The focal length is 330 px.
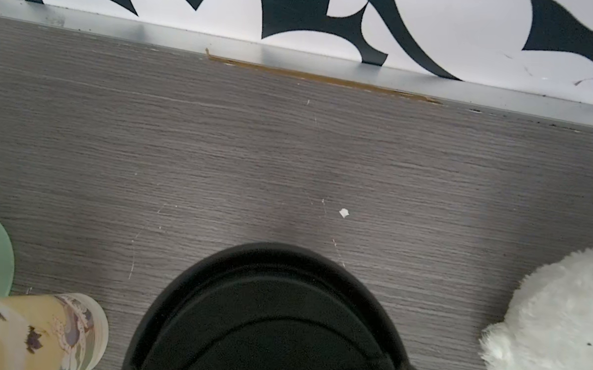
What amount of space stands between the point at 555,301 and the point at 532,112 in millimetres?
180

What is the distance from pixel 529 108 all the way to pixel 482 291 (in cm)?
16.7

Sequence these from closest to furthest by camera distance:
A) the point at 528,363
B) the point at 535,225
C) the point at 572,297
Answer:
the point at 572,297
the point at 528,363
the point at 535,225

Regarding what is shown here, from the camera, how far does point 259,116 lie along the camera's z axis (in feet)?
0.988

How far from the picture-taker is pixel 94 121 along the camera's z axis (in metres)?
0.286

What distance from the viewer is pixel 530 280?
9.51 inches

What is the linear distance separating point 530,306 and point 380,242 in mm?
104

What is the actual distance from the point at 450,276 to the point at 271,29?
251 mm

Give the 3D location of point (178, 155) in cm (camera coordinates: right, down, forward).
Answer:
(-10.5, -2.4, 28.6)

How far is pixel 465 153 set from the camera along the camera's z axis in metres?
0.310

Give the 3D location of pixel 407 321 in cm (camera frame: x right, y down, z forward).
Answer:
(8.7, 10.2, 27.2)

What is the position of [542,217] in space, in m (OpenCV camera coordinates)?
(0.209, 0.027, 0.302)

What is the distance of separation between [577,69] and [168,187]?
35.3 centimetres

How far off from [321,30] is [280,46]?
44 mm

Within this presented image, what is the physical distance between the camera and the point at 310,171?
294mm

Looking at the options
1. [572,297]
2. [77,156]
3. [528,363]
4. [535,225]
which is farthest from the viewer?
[535,225]

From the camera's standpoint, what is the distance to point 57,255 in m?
0.257

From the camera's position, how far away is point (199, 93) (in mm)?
301

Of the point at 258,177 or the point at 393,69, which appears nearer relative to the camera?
the point at 258,177

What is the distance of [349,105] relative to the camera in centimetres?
31.1

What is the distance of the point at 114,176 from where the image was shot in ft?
0.907

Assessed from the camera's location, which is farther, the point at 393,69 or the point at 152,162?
the point at 393,69
